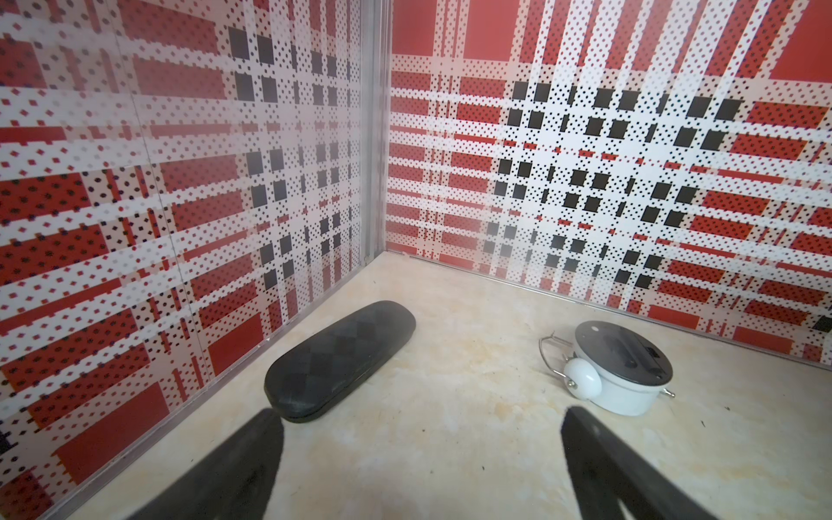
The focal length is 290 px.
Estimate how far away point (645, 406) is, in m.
0.278
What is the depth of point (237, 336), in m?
0.348
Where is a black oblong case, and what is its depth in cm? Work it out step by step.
Position in the image: (316, 374)
Opposite edges: (320, 331), (360, 383)
Span in pixels = sqrt((360 - 320)^2 + (383 - 331)^2) = 66 px
Actual span ≈ 6.2 cm
Depth = focal length * actual span / span in pixels = 290 * 6.2 / 66 = 27.2 cm
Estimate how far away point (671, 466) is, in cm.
24.8
